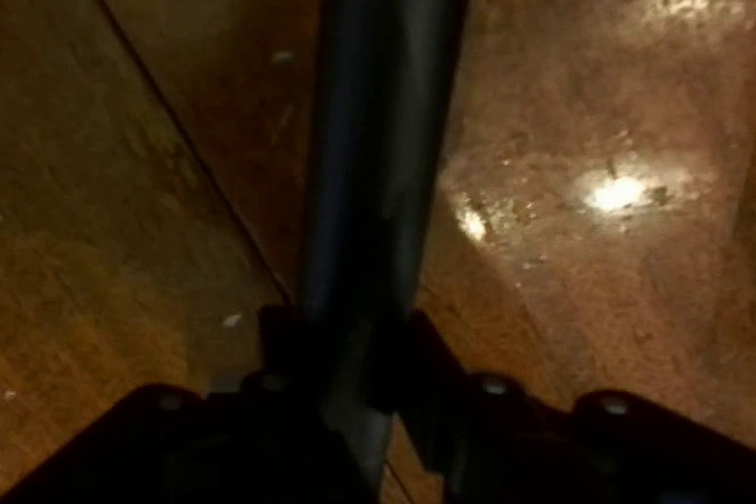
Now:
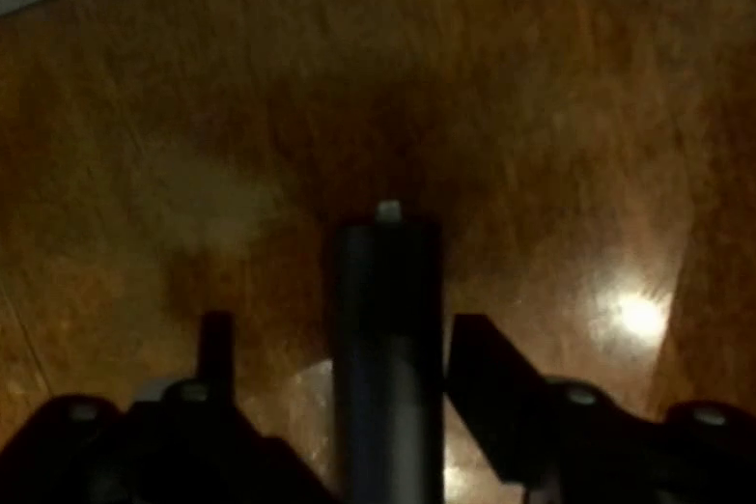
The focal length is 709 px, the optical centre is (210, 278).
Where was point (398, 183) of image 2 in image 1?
out of view
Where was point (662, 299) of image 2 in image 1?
out of view
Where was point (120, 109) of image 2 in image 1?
out of view
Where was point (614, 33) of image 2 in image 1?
out of view
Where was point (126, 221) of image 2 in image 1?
out of view
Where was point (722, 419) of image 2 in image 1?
on the gripper
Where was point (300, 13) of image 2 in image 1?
out of view
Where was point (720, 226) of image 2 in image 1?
out of view
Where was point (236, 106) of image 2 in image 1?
out of view
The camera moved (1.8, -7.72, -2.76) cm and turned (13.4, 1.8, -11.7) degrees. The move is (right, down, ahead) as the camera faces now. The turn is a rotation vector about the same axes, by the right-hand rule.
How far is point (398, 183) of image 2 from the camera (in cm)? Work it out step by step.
Same point in image 1: out of view, so can't triangulate
Depth: about 17.9 cm
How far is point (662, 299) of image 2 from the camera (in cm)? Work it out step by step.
Same point in image 1: out of view, so can't triangulate
Depth: about 18.0 cm
